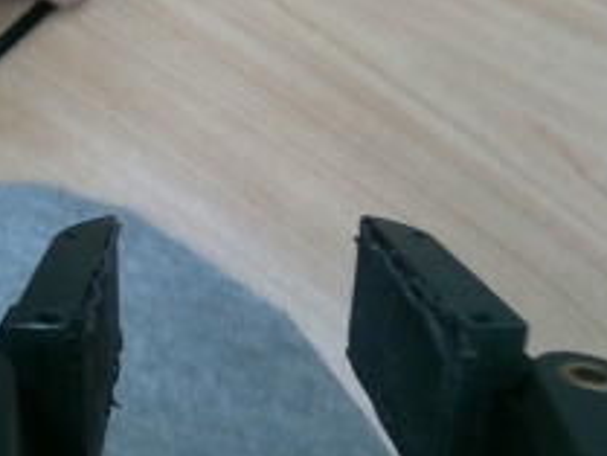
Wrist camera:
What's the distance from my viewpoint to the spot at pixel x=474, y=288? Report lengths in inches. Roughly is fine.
3 in
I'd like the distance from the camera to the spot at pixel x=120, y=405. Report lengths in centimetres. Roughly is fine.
15 cm
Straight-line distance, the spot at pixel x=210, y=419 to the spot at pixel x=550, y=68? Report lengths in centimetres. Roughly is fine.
14 cm
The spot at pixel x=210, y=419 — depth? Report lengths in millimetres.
149 mm
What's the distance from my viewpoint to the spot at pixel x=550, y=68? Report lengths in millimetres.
206 mm
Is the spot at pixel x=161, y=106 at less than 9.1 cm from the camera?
no
